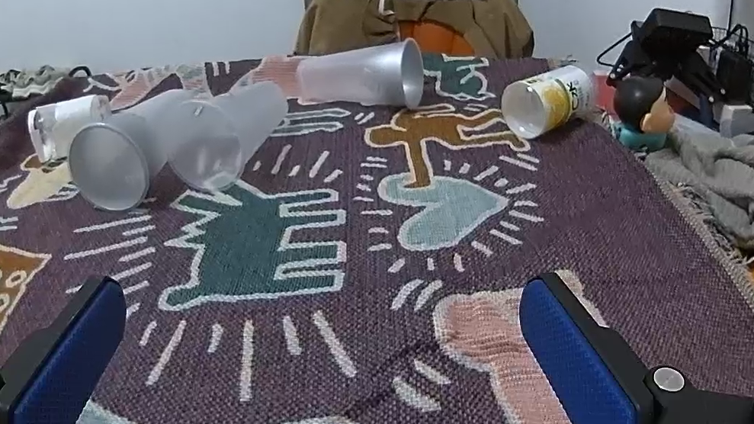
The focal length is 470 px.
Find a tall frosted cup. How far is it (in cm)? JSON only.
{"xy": [359, 74], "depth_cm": 55.5}
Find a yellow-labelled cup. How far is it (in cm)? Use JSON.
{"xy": [547, 98], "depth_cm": 43.5}
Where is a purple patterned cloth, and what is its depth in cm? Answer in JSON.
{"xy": [314, 229], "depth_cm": 36.0}
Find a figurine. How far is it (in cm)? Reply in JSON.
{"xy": [646, 115], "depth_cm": 37.4}
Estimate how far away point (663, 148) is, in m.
0.397
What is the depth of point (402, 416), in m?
0.202
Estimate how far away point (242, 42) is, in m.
1.890
